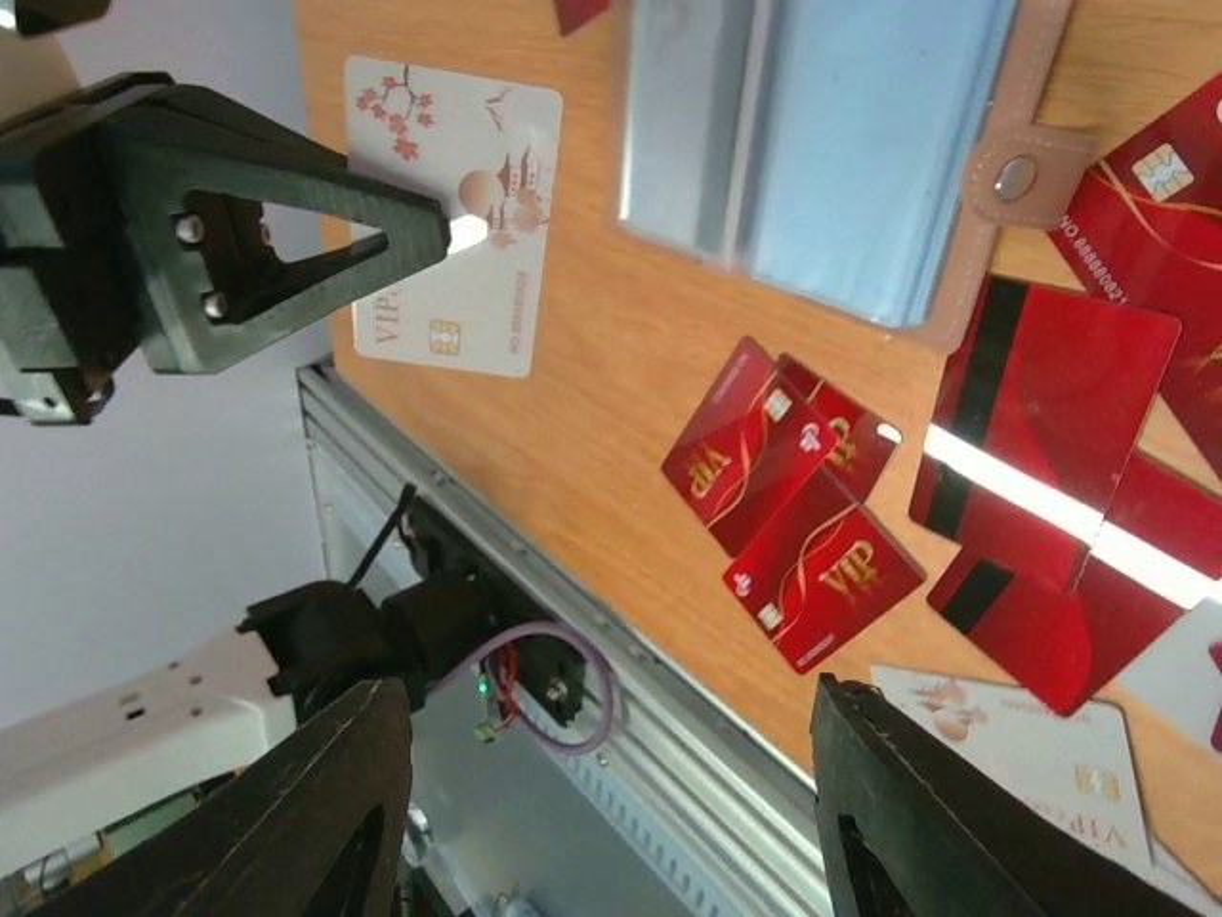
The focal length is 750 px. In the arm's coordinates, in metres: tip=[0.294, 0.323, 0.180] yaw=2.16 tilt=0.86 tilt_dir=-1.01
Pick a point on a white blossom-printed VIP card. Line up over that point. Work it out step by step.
White blossom-printed VIP card: at (468, 142)
Going straight down, the gripper lands at: (1105, 404)
Error right in the image ≈ -0.128 m
Error up in the image ≈ 0.063 m
Image right, in the arm's axes = (cos(yaw), sin(yaw)) = (cos(2.16), sin(2.16)) = (-0.556, 0.831)
Image up, in the arm's axes = (-sin(yaw), cos(yaw)) = (-0.831, -0.556)
Move = error right * image right + error up * image up = -0.128 * (-0.556, 0.831) + 0.063 * (-0.831, -0.556) = (0.019, -0.141) m
Target = tip + move = (0.294, 0.323) + (0.019, -0.141) = (0.313, 0.182) m
Length of the move = sqrt(0.019^2 + (-0.141)^2) = 0.142 m
Lined up before moving (within 0.02 m)? 0.142 >= 0.02, so no
